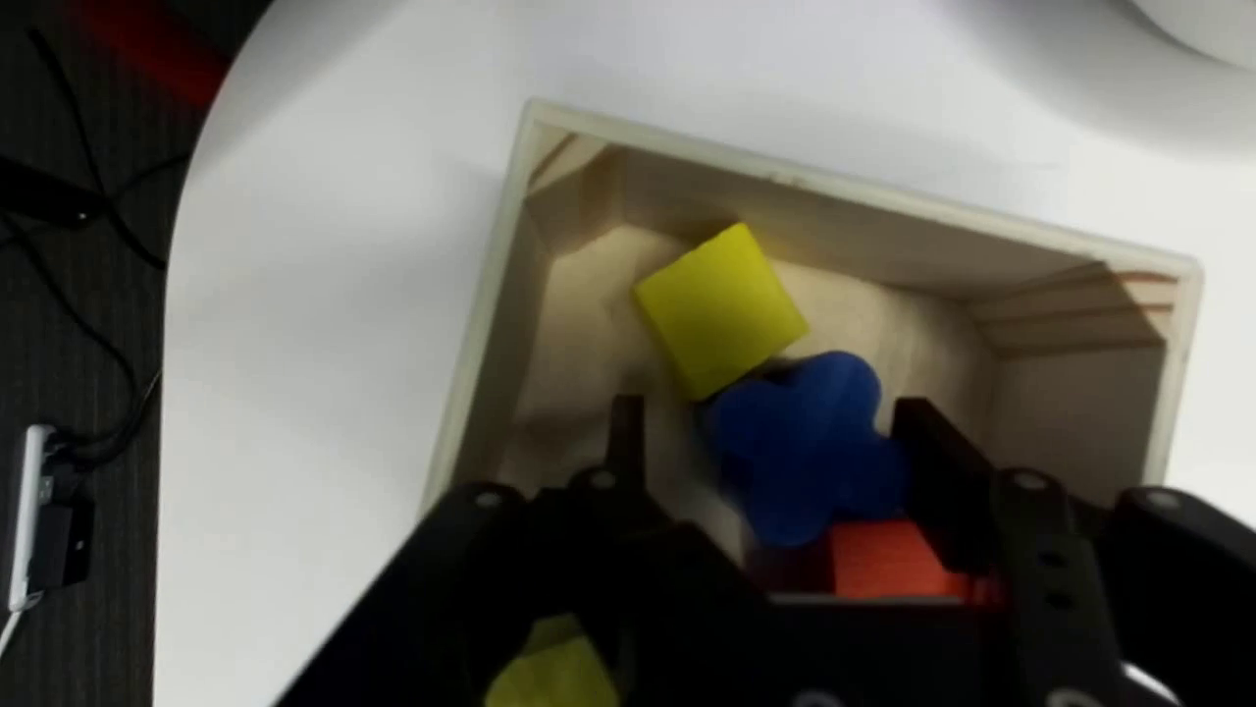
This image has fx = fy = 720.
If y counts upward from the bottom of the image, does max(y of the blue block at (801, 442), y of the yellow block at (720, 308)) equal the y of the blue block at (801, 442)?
no
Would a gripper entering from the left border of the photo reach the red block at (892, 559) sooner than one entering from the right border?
no
